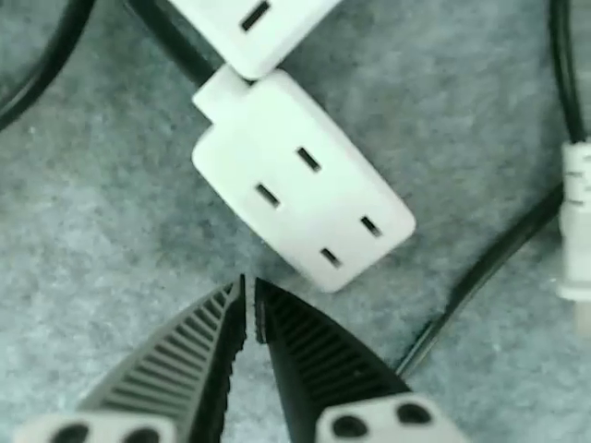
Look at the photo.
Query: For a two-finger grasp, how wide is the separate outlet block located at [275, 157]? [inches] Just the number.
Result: 1.2
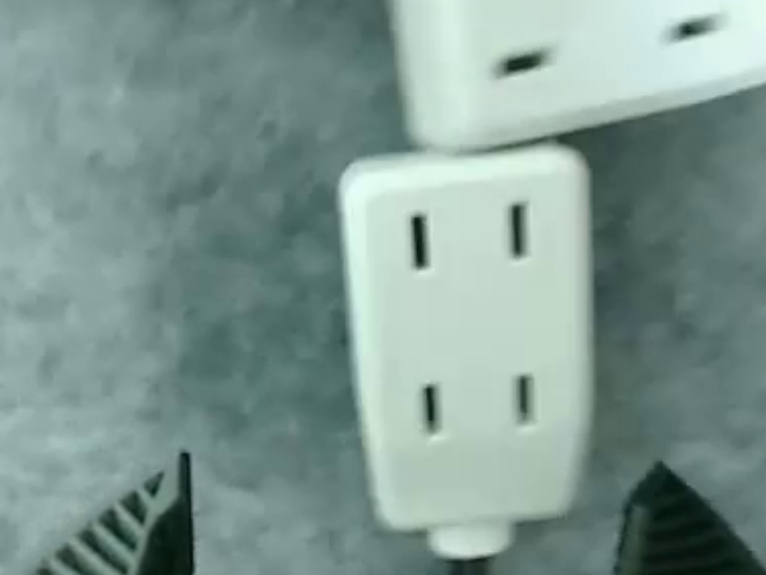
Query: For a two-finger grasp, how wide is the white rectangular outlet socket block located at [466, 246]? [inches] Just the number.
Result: 1.2
